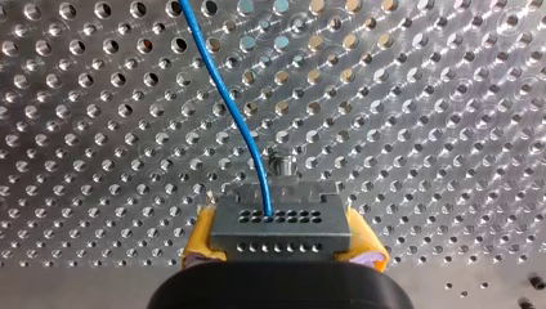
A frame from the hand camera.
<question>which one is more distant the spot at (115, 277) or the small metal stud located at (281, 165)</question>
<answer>The spot at (115, 277)</answer>
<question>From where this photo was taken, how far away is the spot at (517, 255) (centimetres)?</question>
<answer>30.9 cm</answer>
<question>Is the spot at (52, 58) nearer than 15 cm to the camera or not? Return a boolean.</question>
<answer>False</answer>
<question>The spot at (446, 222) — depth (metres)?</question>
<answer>0.292 m</answer>
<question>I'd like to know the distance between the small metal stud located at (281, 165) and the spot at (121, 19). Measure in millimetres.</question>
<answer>129 mm</answer>
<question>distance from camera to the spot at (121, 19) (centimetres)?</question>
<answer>22.2 cm</answer>
